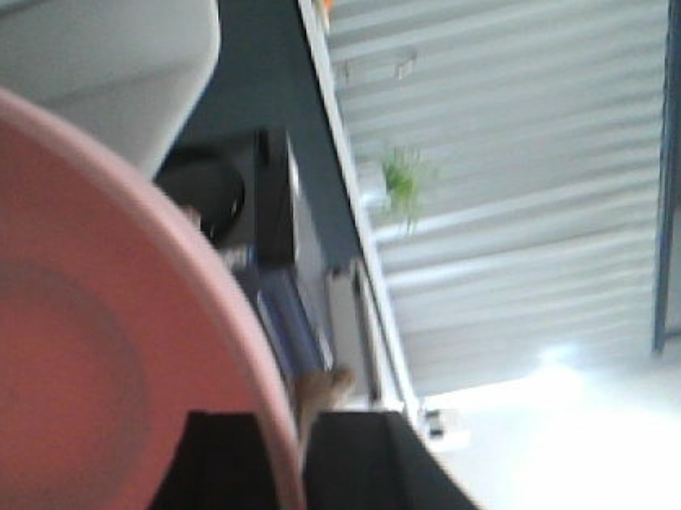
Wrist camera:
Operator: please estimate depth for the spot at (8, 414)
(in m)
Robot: 0.163
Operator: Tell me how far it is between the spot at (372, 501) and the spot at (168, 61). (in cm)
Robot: 102.7
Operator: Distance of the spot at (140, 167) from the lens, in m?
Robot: 1.021
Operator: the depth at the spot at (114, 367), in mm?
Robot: 159
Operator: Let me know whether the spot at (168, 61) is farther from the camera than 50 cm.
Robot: yes
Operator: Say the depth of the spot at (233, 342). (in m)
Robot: 0.105
